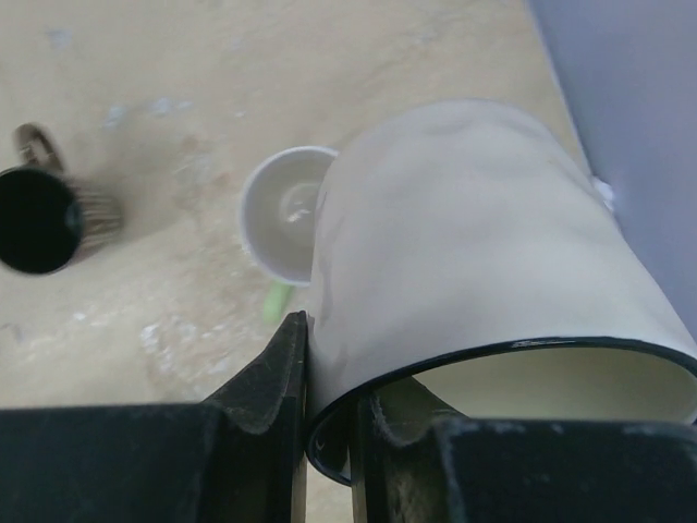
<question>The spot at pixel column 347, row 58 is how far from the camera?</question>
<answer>Around 36.3 centimetres</answer>
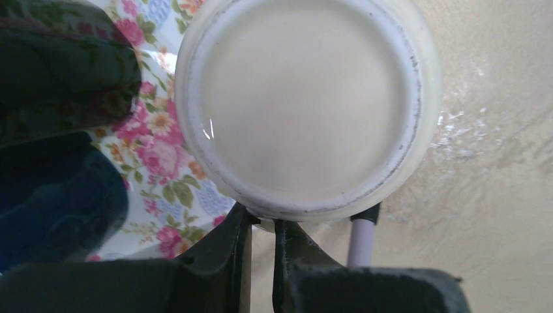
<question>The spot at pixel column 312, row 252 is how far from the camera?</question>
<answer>Around 8.0 centimetres</answer>
